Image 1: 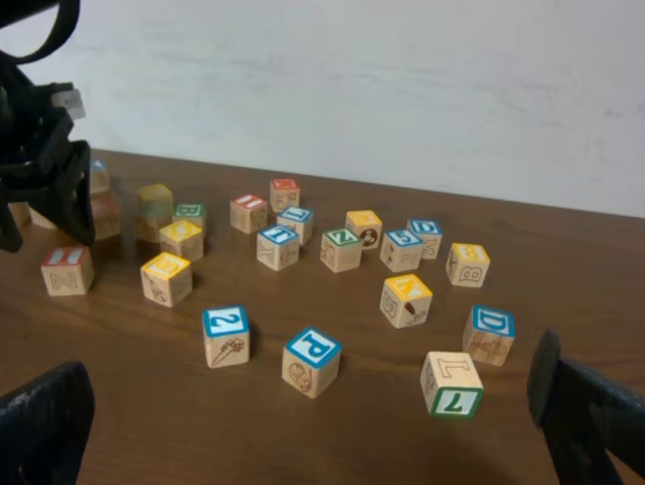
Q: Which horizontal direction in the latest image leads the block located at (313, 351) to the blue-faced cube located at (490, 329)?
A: right
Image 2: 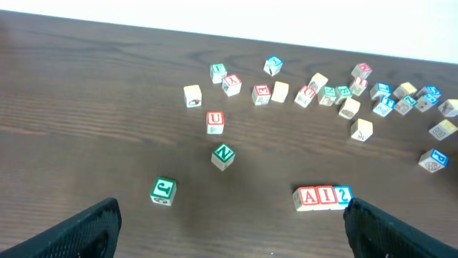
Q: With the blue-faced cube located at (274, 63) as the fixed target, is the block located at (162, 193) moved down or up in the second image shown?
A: up
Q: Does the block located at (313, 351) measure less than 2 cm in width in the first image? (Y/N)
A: N
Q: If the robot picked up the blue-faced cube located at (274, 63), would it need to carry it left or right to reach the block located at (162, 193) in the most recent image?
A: left
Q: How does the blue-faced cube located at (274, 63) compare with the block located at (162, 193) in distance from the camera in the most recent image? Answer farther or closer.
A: farther
